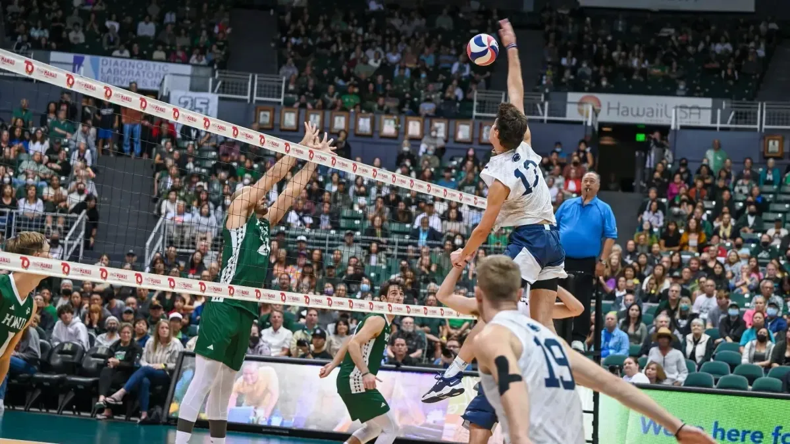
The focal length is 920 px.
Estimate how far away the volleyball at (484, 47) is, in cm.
830.5
